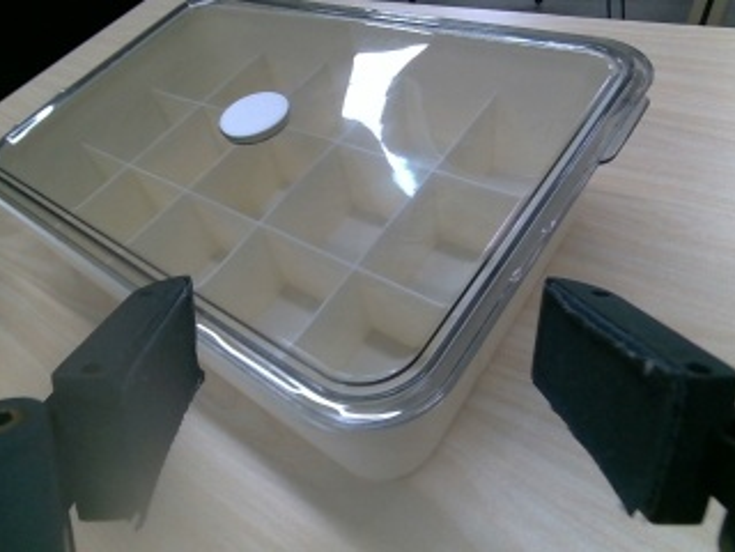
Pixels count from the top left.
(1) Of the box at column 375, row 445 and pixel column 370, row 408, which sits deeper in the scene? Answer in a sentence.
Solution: Between the box at column 375, row 445 and pixel column 370, row 408, the one lying at greater depth is the box at column 375, row 445.
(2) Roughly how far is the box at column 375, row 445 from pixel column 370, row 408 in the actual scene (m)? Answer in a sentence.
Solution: Measured point to point, the box at column 375, row 445 and pixel column 370, row 408 are 0.030 m apart.
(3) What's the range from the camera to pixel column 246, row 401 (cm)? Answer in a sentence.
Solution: The distance from the camera to pixel column 246, row 401 is 23.2 cm.
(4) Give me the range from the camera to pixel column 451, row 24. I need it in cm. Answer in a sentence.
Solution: Pixel column 451, row 24 lies at roughly 25.9 cm from the camera.
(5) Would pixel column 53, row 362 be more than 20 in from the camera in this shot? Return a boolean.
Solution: False
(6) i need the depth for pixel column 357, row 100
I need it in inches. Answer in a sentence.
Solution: The camera is separated from pixel column 357, row 100 by 12.2 in.
